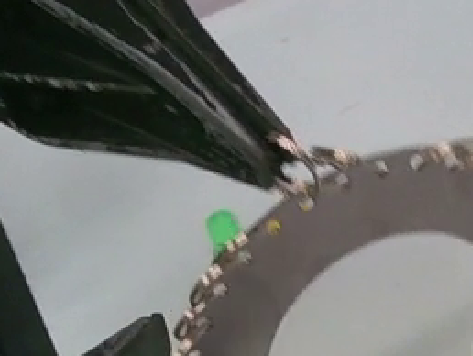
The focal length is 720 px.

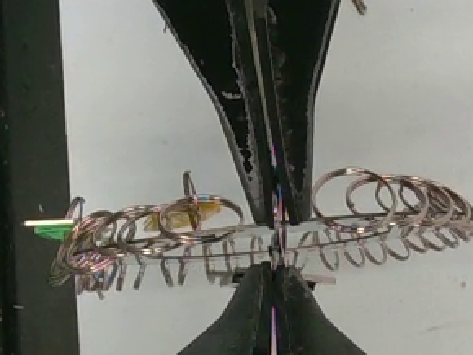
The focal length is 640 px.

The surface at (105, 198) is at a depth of 389 millimeters.
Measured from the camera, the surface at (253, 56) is 122 millimeters away.
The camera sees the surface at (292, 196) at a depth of 145 millimeters.
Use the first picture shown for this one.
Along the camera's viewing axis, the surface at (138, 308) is 535 millimeters out.
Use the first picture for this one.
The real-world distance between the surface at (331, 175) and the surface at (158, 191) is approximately 449 millimeters.
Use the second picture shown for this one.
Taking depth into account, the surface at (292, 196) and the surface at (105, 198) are 261 millimeters apart.
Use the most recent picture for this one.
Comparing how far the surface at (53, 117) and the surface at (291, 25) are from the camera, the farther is the surface at (53, 117).
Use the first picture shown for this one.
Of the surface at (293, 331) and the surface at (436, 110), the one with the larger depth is the surface at (436, 110).
